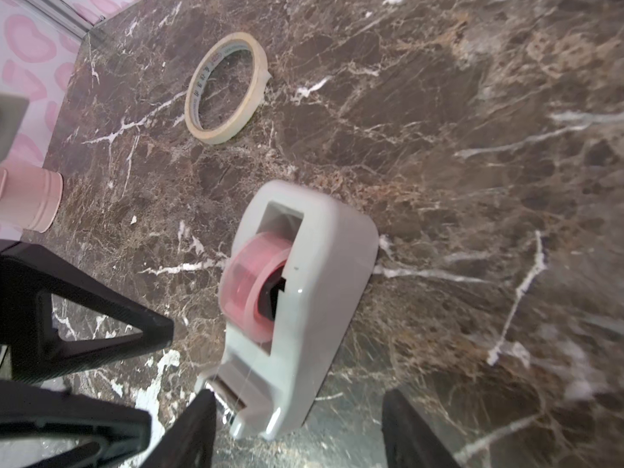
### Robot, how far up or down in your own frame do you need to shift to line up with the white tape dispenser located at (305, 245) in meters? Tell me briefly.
About 0.032 m up.

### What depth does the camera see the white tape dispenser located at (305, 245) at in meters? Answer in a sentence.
Its depth is about 0.122 m.

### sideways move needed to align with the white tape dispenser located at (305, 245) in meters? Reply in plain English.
Roughly 0.003 m to the right for the white tape dispenser located at (305, 245).

